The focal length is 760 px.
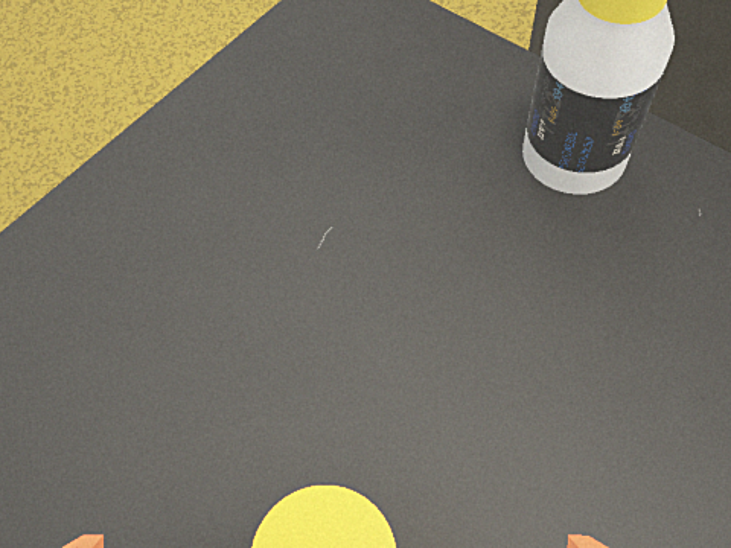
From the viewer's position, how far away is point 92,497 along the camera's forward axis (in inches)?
10.74

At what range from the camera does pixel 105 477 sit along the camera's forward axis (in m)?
0.28

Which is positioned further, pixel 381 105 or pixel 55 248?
pixel 381 105

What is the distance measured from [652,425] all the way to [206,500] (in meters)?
0.16

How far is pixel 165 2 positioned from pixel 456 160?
1.29 m

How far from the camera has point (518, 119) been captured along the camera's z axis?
1.144 ft

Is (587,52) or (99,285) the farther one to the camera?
(99,285)

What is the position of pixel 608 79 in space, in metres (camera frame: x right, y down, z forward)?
(0.085, -0.068, 0.268)

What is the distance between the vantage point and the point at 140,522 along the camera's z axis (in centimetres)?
26.7

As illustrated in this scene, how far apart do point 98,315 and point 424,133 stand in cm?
16.4

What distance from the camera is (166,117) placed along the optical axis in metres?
0.36

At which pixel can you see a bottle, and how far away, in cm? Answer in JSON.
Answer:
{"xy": [594, 90], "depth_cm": 27.4}

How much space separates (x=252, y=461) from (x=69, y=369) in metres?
0.09

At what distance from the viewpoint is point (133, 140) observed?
13.99 inches

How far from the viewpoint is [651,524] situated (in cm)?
25.9

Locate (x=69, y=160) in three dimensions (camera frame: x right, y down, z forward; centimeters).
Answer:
(-50.6, -19.4, 127.9)

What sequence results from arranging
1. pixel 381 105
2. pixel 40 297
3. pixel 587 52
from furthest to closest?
1. pixel 381 105
2. pixel 40 297
3. pixel 587 52

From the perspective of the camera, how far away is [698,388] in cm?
28.2
